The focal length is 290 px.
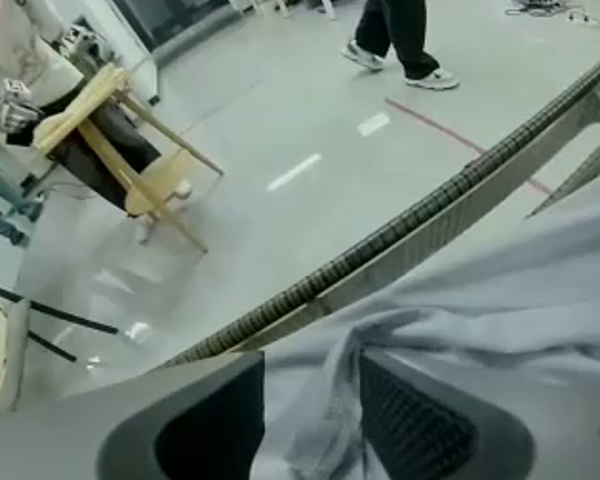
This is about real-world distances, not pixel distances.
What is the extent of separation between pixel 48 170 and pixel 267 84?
2.619 meters

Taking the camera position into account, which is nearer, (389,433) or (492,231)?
(389,433)

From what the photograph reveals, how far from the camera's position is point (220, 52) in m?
3.040

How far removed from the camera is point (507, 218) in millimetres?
150

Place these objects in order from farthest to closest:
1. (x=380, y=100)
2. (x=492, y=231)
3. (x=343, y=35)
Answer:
(x=343, y=35) > (x=380, y=100) > (x=492, y=231)

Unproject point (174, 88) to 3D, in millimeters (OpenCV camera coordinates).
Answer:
(-1476, -1737, 2933)

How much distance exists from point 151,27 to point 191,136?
351.3 cm

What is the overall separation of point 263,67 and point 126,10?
3.325 m

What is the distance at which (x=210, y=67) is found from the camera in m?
2.797

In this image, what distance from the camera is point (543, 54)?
105.8cm

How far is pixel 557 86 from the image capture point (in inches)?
36.69

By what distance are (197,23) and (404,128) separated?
15.448ft

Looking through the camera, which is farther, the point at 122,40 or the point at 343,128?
the point at 122,40

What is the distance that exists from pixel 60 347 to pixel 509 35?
3.165 metres

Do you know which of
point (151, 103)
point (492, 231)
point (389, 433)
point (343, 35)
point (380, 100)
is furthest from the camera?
point (151, 103)

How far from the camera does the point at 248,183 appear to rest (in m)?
1.395

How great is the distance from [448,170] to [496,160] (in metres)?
0.932

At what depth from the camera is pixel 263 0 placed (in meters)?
3.313

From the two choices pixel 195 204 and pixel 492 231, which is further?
pixel 195 204

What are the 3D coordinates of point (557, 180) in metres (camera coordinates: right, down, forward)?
(0.168, -0.036, 0.148)

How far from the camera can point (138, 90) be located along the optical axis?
2.754 metres

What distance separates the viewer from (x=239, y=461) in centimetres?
9.4

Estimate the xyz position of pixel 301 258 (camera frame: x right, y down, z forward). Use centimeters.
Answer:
(0.7, 6.6, 103.9)
